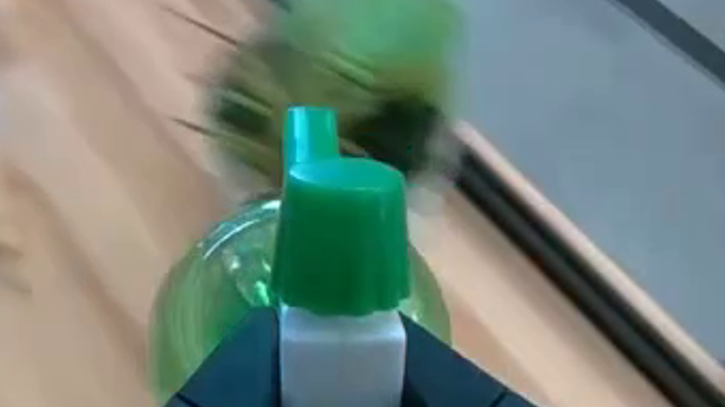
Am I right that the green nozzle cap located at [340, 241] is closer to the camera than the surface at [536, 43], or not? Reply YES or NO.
YES
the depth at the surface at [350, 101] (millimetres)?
318 millimetres
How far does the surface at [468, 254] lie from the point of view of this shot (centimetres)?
46.9 centimetres
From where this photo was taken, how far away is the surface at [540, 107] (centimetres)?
158.4 centimetres
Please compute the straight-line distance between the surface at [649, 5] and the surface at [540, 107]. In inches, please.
16.7 inches
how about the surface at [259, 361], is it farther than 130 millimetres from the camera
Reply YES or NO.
NO
